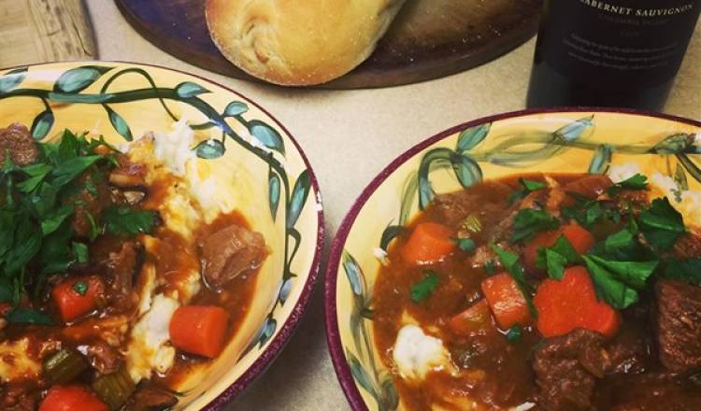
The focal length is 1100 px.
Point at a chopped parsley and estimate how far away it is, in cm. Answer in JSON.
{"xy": [619, 279], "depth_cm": 44.7}
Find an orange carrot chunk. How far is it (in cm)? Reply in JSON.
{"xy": [573, 306], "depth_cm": 45.2}
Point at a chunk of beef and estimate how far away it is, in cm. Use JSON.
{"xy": [472, 204], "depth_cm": 51.5}
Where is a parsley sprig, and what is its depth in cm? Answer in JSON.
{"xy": [517, 275], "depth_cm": 46.3}
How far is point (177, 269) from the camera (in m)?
0.507
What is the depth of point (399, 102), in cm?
64.7
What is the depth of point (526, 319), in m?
0.460
